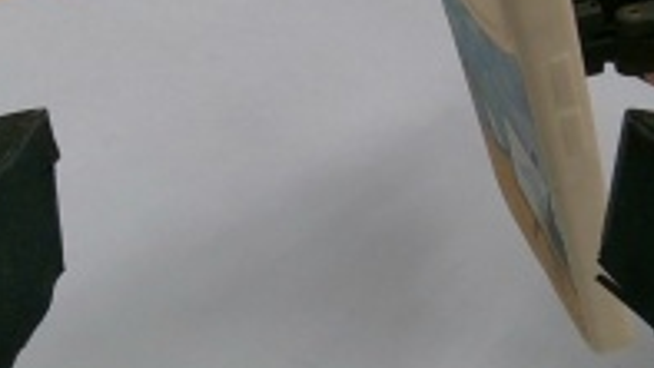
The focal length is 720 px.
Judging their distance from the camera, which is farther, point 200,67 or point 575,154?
point 200,67

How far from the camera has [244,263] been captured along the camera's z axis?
0.318 meters

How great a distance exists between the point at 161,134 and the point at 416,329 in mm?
158

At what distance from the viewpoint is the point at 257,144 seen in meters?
0.378

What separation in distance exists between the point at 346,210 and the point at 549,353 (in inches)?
4.45

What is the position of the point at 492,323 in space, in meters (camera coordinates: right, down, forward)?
(0.074, 0.063, 0.333)

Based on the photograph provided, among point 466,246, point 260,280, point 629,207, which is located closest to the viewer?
point 629,207

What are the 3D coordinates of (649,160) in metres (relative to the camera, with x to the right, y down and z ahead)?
(0.042, -0.003, 0.095)

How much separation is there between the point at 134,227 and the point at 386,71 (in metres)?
0.214

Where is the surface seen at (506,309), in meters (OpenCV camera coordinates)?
(0.082, 0.058, 0.341)

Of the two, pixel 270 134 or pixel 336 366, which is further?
pixel 270 134

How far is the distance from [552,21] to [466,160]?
0.282 meters

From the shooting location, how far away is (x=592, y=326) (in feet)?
0.673

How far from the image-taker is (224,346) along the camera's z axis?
28.5cm

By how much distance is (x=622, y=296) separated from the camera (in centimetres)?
10.3

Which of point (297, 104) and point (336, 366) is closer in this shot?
point (336, 366)

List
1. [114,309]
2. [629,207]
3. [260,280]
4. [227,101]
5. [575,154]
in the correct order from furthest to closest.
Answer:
[227,101]
[260,280]
[114,309]
[575,154]
[629,207]

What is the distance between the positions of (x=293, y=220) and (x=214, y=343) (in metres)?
0.081

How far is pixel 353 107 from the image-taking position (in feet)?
1.392

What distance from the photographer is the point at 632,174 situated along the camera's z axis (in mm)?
99

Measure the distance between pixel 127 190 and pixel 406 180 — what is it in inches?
5.81

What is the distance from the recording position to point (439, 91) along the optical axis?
1.521ft

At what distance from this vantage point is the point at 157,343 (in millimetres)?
277
